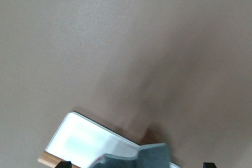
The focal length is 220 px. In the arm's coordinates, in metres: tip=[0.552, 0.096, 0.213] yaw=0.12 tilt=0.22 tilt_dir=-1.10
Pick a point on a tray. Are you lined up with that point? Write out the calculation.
Tray: at (81, 140)
Going straight down, the gripper lands at: (135, 81)
Offset right in the picture ≈ -0.101 m
Offset up in the picture ≈ -0.104 m
Picture right, in the arm's axes = (cos(yaw), sin(yaw)) = (cos(0.12), sin(0.12)) = (0.993, 0.120)
Picture up, in the arm's axes = (-sin(yaw), cos(yaw)) = (-0.120, 0.993)
Move = offset right × picture right + offset up × picture up = -0.101 × (0.993, 0.120) + (-0.104) × (-0.120, 0.993) = (-0.088, -0.115) m
New position = tip + move = (0.552, 0.096) + (-0.088, -0.115) = (0.464, -0.019) m
Distance to move = √((-0.088)² + (-0.115)²) = 0.145 m
Lined up (within 0.02 m)? 0.145 ≥ 0.02, so no
